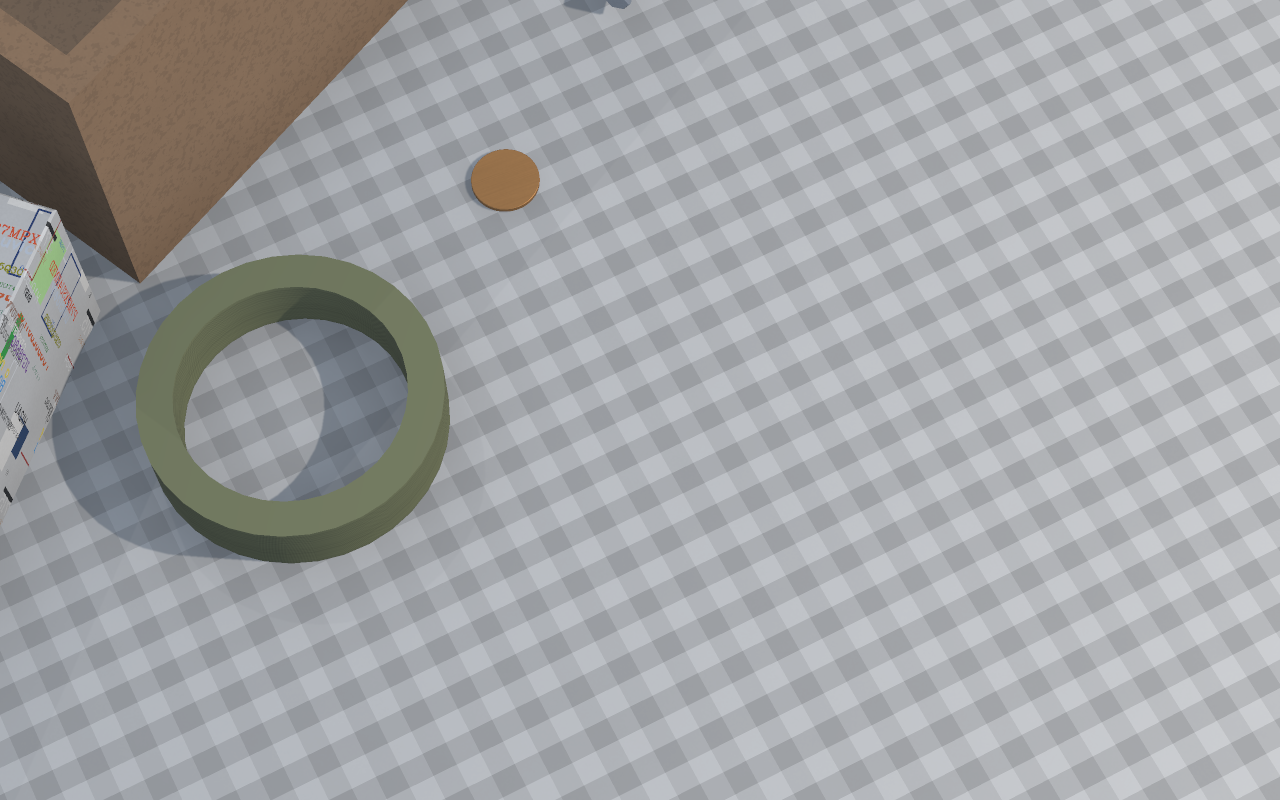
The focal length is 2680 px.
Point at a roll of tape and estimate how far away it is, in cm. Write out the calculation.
Position in the image: (252, 309)
Edges: (153, 469), (437, 347)
Apparent span = √((437 − 153)² + (469 − 347)²) = 309 px
Actual span ≈ 9.9 cm
Distance from the camera = focal length × actual span / apparent span = 2680 × 9.9 / 309 = 85.9 cm
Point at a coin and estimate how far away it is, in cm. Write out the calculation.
Position in the image: (505, 180)
Edges: (471, 180), (539, 180)
Apparent span = 539 − 471 = 68 px
Actual span ≈ 2.3 cm
Distance from the camera = focal length × actual span / apparent span = 2680 × 2.3 / 68 = 90.6 cm
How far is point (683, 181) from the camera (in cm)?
92.3
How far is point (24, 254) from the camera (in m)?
0.830
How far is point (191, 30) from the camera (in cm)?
83.5
